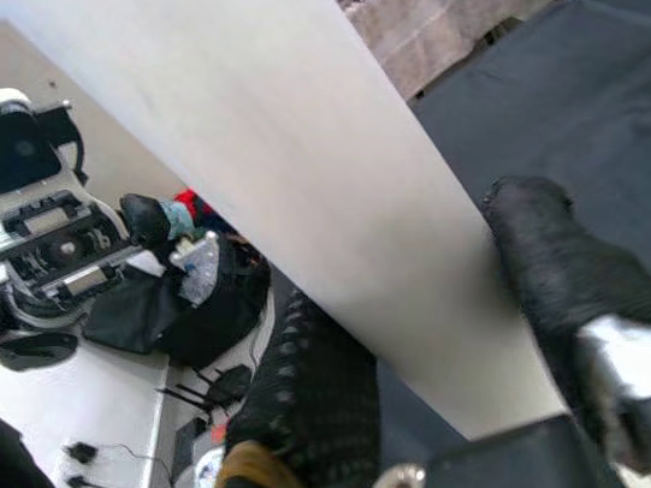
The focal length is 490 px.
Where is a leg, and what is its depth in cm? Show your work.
Pixel: (242, 131)
Edges: (241, 231), (384, 72)
Size in the image = √((384 − 241)² + (231 − 72)²) = 214 px
Physical size ≈ 2.7 cm
Distance = focal length × physical size ÷ size in the image = 490 × 2.7 ÷ 214 = 6.2 cm
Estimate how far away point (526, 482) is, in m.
0.043
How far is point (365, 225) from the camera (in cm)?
6.5
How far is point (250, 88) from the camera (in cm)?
5.8
